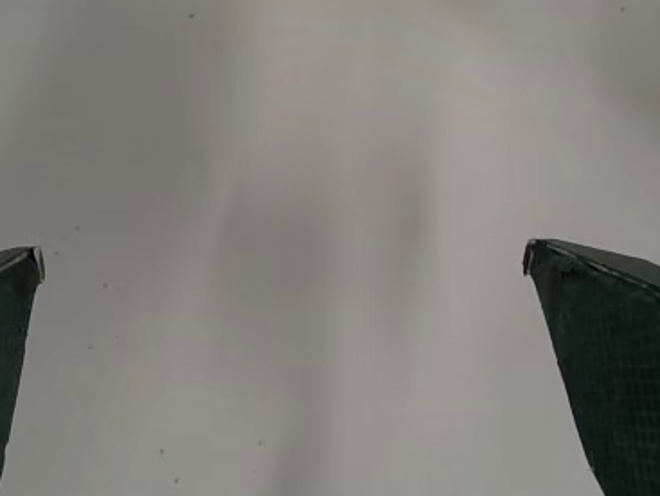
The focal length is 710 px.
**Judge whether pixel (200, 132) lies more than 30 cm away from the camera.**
nope

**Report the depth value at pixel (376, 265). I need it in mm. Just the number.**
169

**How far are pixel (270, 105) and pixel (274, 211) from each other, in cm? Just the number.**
2.9

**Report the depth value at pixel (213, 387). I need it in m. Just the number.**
0.150

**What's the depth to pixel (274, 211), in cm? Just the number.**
16.8

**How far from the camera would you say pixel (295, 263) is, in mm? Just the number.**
164

